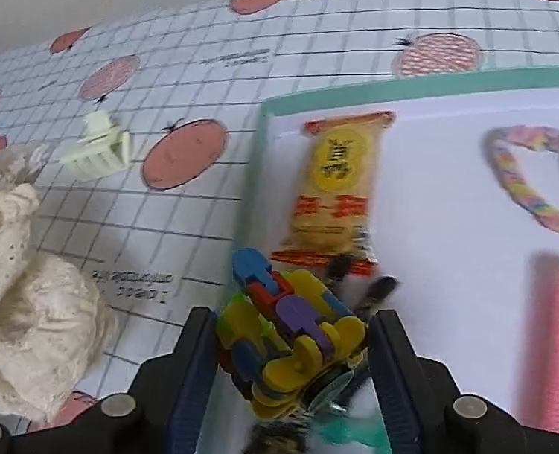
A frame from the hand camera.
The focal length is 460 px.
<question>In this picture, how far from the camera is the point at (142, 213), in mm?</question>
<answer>Close to 313 mm.</answer>
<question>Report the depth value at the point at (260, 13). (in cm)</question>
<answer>I'd say 40.9 cm.</answer>
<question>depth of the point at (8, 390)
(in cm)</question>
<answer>It's about 16.7 cm away.</answer>
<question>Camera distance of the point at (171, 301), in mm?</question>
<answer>It's about 265 mm away.</answer>
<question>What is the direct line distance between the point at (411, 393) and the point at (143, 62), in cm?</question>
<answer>I'd say 43.2 cm.</answer>
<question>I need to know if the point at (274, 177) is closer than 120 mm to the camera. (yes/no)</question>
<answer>no</answer>
